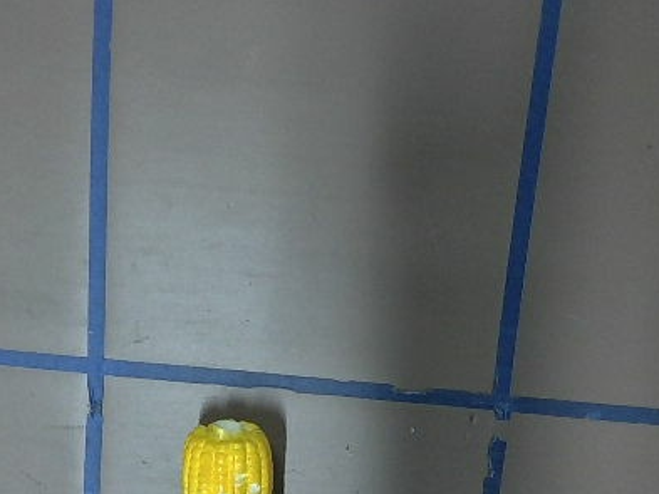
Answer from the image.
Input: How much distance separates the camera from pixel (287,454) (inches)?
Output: 18.0 inches.
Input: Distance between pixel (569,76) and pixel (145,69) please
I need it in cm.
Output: Roughly 22.8 centimetres.
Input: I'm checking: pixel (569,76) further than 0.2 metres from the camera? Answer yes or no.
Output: yes
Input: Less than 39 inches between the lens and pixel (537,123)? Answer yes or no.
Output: yes
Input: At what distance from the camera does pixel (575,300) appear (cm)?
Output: 44.2 centimetres or so.
